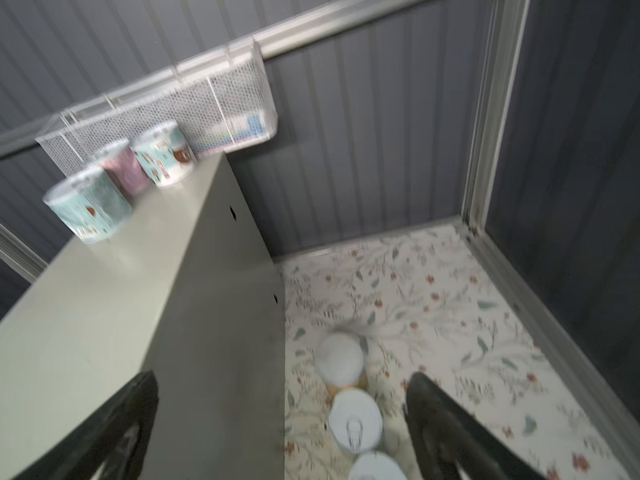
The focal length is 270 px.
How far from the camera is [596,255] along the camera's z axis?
0.43m

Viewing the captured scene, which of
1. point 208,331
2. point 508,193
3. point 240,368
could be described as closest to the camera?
point 208,331

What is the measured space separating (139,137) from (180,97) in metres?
0.09

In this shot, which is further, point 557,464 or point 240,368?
point 557,464

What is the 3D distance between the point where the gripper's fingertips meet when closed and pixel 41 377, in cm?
23.0

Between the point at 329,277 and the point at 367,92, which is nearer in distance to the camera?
the point at 367,92

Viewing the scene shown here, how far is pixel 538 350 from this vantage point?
0.48m

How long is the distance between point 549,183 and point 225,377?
55.0cm

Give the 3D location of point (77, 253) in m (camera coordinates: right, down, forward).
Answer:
(-0.307, 0.016, 0.300)

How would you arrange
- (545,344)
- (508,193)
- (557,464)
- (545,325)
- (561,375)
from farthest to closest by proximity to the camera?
(508,193), (545,325), (545,344), (561,375), (557,464)

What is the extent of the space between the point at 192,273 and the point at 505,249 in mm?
652

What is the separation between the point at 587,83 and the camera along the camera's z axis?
1.267 feet

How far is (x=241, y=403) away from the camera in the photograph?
320mm

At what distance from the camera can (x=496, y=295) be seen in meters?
0.55

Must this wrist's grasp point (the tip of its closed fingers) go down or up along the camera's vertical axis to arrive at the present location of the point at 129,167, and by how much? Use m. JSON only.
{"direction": "up", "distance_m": 0.150}

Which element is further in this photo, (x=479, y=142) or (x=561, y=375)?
(x=479, y=142)

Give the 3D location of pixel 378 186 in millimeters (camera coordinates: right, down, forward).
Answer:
(131, -119, 658)

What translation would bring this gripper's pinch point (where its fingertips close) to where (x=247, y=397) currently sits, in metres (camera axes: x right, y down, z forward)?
(-0.080, 0.140, 0.244)

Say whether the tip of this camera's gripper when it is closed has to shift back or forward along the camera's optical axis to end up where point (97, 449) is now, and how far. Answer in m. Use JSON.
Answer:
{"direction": "back", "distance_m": 0.036}

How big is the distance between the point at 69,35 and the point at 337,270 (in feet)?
2.18

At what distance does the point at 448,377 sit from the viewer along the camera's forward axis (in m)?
0.47

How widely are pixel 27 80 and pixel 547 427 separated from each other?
0.99 meters

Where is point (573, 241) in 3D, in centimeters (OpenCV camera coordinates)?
(37.4, 0.0, 46.5)

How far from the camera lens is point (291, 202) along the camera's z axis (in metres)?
0.66

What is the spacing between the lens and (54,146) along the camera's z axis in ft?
1.26

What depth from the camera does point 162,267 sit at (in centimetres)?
24.6

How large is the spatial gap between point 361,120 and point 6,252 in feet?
3.20
